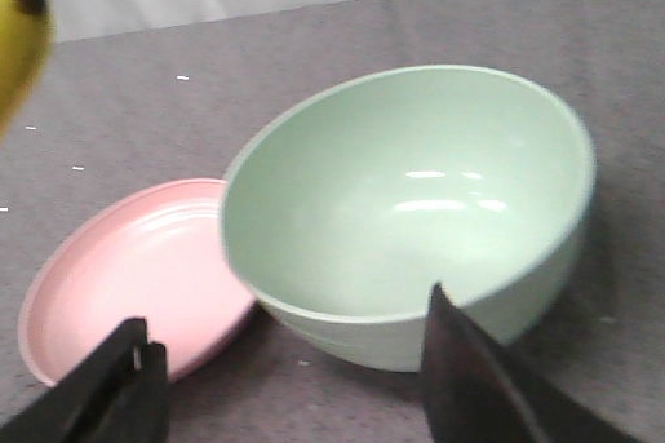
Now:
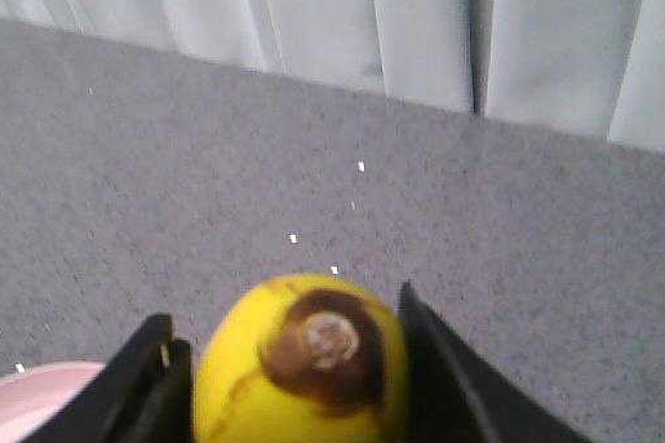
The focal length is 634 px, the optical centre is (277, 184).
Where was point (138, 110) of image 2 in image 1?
[131, 68]
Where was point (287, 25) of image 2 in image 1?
out of view
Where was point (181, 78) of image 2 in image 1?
[158, 41]
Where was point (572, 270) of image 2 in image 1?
[470, 49]
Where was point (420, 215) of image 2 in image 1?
[360, 56]
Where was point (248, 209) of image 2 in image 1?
[235, 93]
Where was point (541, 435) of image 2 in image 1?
on the gripper
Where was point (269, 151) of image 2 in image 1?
[240, 59]
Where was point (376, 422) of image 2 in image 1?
moved
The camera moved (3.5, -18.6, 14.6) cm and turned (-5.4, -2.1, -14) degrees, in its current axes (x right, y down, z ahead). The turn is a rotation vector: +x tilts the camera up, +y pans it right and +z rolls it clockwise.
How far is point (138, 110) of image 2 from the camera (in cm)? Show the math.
In image 1: (131, 68)
Lens distortion: small
Corrected for the turn = (131, 68) rotated by (5.4, 2.1, 14) degrees = (192, -23)
Shift in y = -23 − 110 = -133 px
Pixels from centre = -23 − 184 = -207 px
Depth = (focal length × move down − pixels from centre × move ahead) ÷ shift = (634 × (-18.6) − (-207) × 14.6) ÷ (-133) = (-11792.4 − (-3022.2)) ÷ (-133) = -8770.2 ÷ (-133) = 65.9 cm
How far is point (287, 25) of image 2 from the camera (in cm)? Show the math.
In image 1: out of view, so can't triangulate
Depth by eye ≈ 61.2 cm
